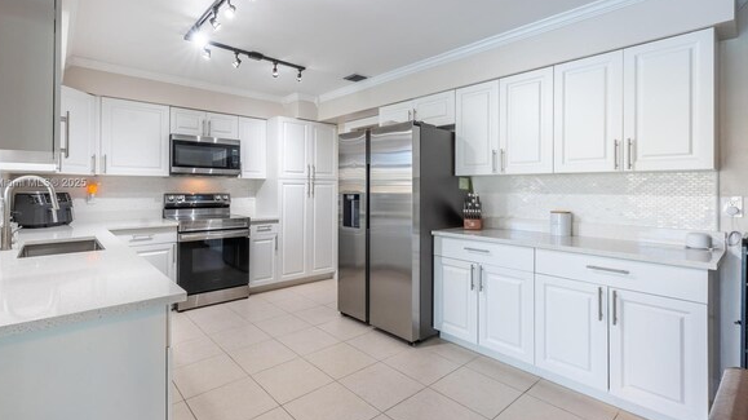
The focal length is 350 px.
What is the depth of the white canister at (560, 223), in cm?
270.3
